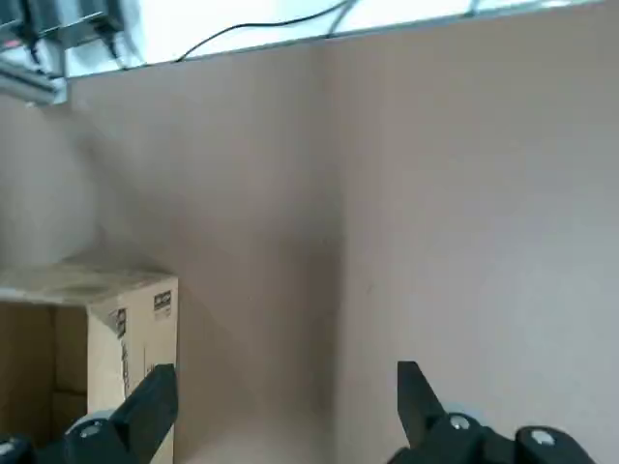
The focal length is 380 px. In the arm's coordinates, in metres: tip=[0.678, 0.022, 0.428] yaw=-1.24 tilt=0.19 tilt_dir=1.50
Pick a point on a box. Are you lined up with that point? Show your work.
Box: pixel (87, 329)
Going straight down, the gripper lands at: (353, 257)
Gap right in the picture ~ -0.305 m
Gap up in the picture ~ -0.072 m
Picture right, in the arm's axes = (cos(yaw), sin(yaw)) = (cos(-1.24), sin(-1.24)) = (0.325, -0.946)
Picture up, in the arm's axes = (-sin(yaw), cos(yaw)) = (0.946, 0.325)
Move = gap right * picture right + gap up * picture up = -0.305 * (0.325, -0.946) + (-0.072) * (0.946, 0.325) = (-0.167, 0.265) m
New position = tip + move = (0.678, 0.022) + (-0.167, 0.265) = (0.511, 0.287) m
Length of the move = sqrt((-0.167)**2 + 0.265**2) = 0.313 m
Lined up (within 0.02 m)? 0.313 >= 0.02, so no
